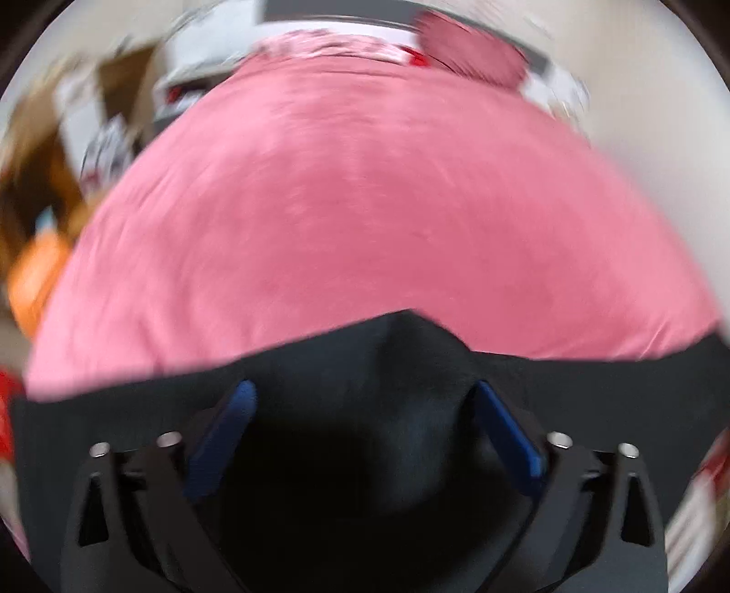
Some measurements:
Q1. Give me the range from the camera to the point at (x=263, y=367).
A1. Looks like 4.6in.

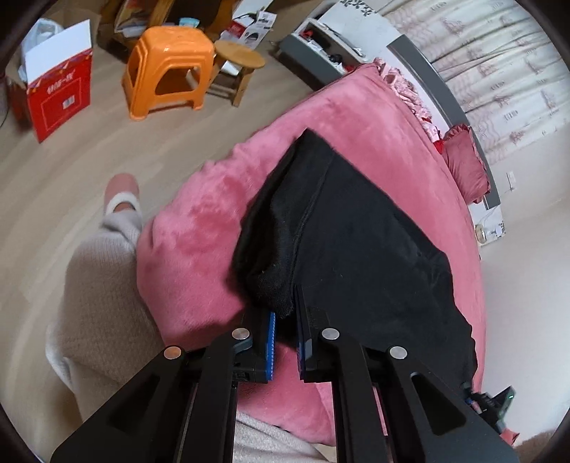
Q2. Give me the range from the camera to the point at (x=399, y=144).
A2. Looks like 18.6in.

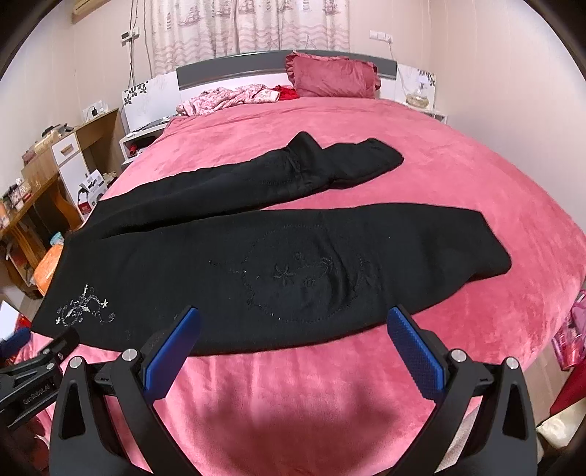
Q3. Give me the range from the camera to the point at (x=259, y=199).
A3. Looks like 12.8in.

